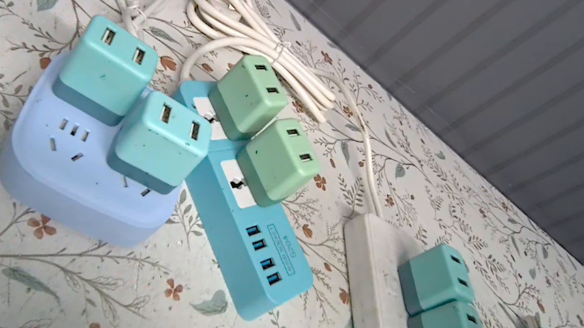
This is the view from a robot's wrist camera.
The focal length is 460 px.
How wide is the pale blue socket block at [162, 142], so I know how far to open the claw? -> 4.5 centimetres, roughly.
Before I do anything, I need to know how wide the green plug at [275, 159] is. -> Close to 5.0 centimetres.
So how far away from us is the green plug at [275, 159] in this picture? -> About 30.0 centimetres.
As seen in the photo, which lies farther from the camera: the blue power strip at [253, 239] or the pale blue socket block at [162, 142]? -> The blue power strip is the farther one.
